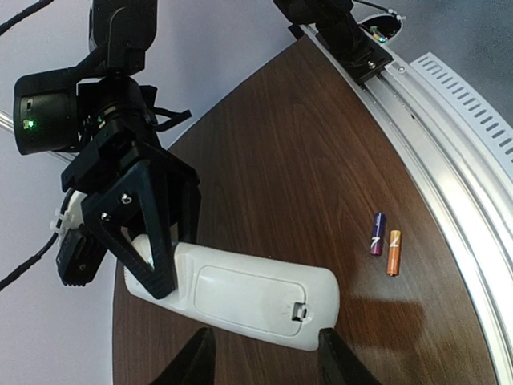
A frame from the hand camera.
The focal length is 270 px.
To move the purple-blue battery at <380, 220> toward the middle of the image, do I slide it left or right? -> left
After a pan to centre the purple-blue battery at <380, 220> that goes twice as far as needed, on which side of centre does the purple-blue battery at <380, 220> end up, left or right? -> left
